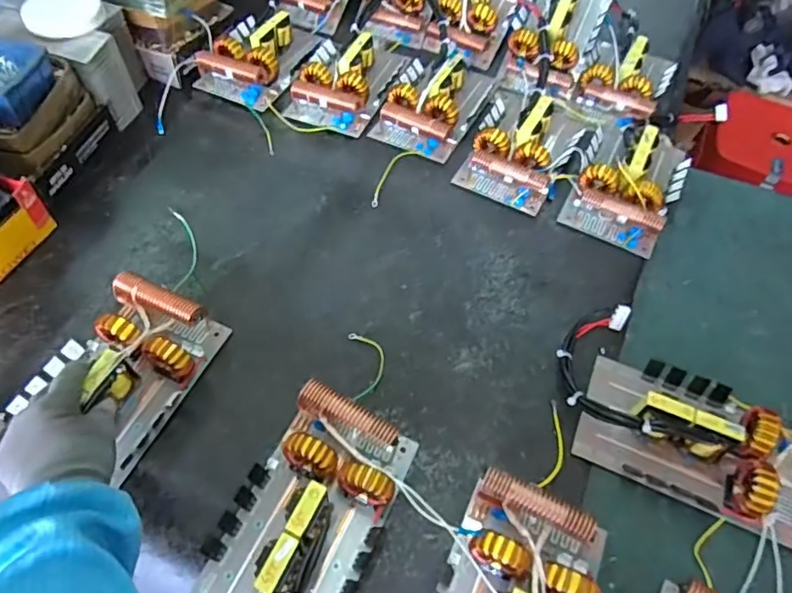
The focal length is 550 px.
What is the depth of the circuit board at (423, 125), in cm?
85.7
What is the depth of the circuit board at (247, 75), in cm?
90.4
